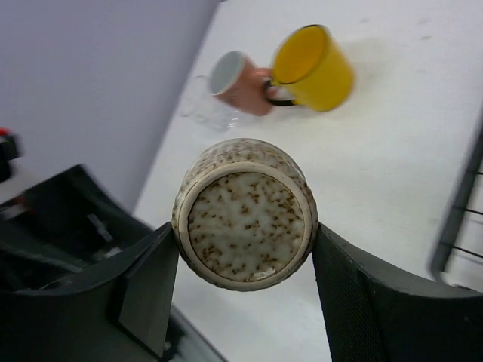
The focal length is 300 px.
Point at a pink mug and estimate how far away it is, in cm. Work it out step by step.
Location: (235, 81)
Opposite edges: (232, 106), (254, 65)
Span in pixels = √((254 − 232)² + (106 − 65)²) = 47 px
Physical span ≈ 7.2 cm
Depth = focal length × physical span / span in pixels = 300 × 7.2 / 47 = 46.0 cm
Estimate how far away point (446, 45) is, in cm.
34.5
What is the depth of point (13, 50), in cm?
57.1
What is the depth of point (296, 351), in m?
0.354
